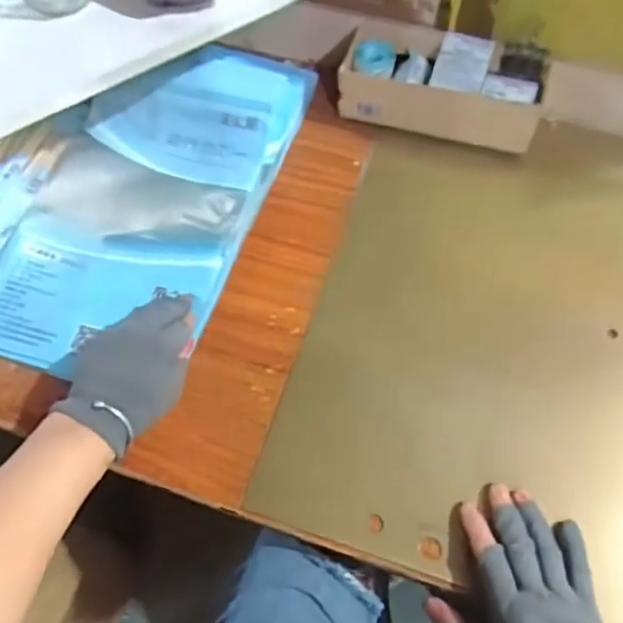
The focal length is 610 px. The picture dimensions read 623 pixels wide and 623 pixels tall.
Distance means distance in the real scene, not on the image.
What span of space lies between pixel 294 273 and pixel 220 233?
82mm

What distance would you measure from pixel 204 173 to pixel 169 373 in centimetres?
25.4

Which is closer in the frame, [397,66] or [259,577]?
[259,577]

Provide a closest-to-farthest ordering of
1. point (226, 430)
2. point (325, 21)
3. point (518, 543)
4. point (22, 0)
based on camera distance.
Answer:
point (518, 543) → point (226, 430) → point (22, 0) → point (325, 21)

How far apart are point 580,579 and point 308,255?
0.351 metres

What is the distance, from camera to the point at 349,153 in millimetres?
667

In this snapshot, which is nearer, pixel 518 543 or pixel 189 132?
pixel 518 543

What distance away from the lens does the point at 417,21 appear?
0.632m

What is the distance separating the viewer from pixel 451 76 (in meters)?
0.618

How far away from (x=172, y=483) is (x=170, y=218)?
29.0 centimetres

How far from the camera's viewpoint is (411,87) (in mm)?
628

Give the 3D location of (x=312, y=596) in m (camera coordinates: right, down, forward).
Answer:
(0.001, 0.223, 0.478)

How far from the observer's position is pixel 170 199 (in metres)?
0.650

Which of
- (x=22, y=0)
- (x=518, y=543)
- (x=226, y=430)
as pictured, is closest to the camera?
(x=518, y=543)

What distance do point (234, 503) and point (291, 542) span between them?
0.056 meters

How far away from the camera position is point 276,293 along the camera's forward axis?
57.2cm

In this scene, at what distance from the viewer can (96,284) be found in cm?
57.4

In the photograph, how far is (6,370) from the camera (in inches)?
21.34

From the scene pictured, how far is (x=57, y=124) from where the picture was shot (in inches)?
24.60

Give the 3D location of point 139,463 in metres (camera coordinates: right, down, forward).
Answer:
(-0.141, 0.125, 0.498)

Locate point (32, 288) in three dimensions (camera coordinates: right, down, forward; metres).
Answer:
(-0.253, -0.021, 0.553)

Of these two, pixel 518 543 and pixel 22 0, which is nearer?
pixel 518 543

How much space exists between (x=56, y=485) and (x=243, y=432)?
0.550 feet
